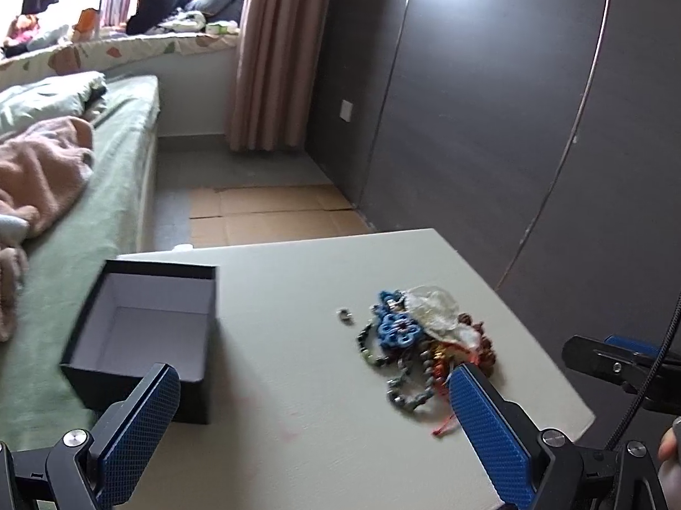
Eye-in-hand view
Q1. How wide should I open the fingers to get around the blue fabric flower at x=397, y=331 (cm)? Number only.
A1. 4.1

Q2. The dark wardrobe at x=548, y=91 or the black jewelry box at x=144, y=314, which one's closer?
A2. black jewelry box

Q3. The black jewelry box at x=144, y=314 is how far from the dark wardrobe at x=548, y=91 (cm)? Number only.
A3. 83.6

